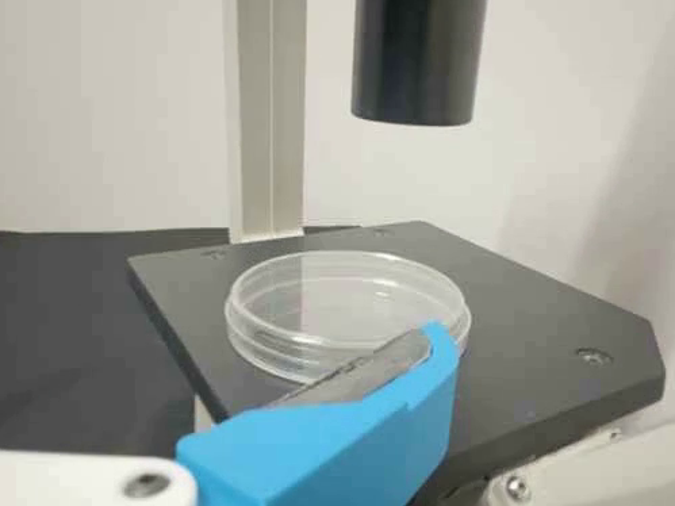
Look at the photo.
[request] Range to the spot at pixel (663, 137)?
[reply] 52.3 cm
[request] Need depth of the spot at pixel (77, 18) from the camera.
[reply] 87.9 cm
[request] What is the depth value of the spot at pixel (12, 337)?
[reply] 62.4 cm
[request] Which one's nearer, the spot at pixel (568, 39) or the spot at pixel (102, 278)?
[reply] The spot at pixel (568, 39)
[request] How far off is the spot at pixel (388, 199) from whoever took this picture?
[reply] 89.9 cm
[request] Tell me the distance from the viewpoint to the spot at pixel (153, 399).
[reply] 51.9 cm
